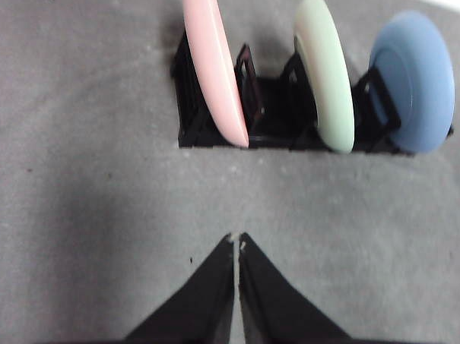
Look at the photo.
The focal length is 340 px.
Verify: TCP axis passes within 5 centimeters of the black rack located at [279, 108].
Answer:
nope
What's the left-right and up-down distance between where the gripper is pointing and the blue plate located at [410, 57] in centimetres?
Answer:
right by 20.6 centimeters, up by 4.4 centimeters
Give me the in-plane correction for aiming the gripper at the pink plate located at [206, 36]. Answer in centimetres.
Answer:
left by 2.8 centimeters, up by 6.8 centimeters
